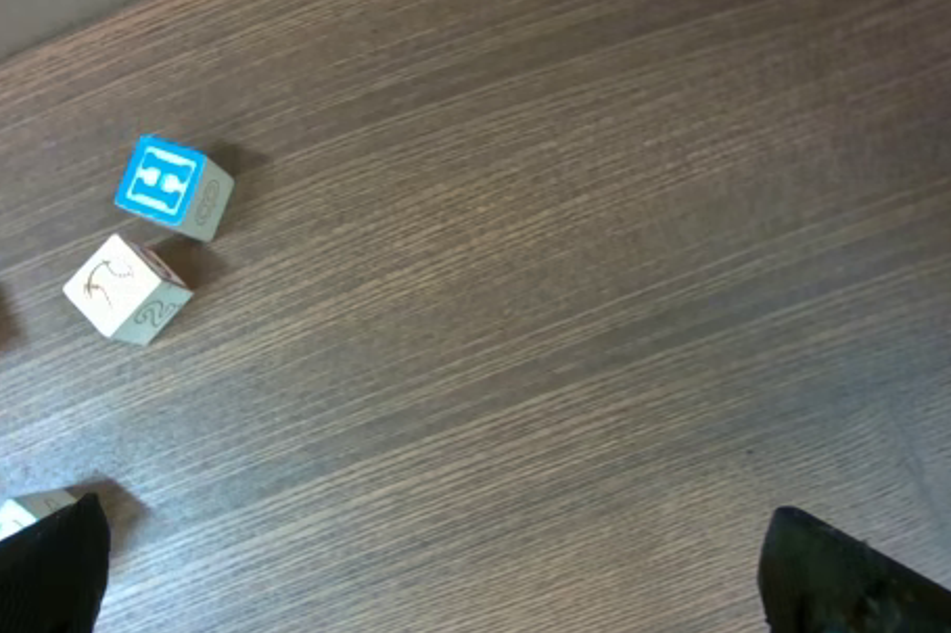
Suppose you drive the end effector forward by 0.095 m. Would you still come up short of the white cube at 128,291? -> yes
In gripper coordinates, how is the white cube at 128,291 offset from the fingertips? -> left: 0.119 m / down: 0.037 m / forward: 0.163 m
